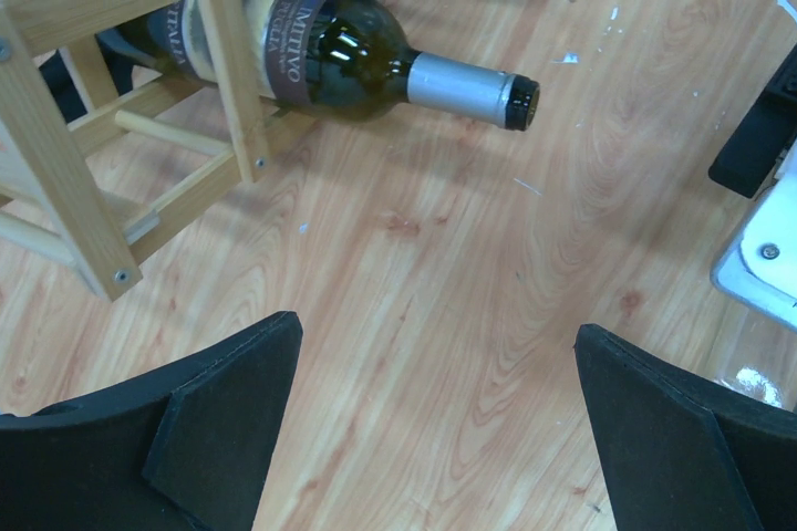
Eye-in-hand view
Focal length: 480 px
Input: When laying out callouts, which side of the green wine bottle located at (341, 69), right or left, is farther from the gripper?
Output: Left.
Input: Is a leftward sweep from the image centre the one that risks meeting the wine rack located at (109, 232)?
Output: Yes.
